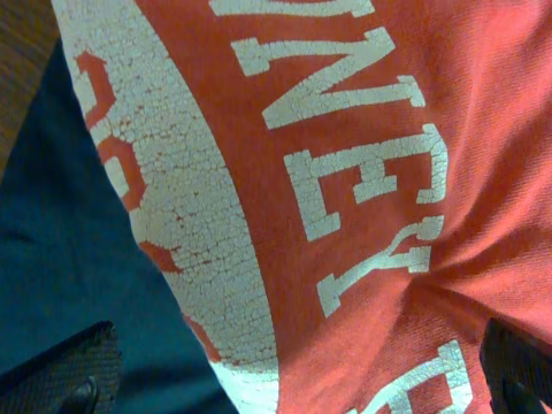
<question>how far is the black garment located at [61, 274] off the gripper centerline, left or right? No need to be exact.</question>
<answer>Left by 3 in</answer>
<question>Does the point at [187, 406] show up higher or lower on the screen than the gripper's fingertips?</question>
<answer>Lower</answer>
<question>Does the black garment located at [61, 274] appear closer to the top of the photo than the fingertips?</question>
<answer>Yes</answer>
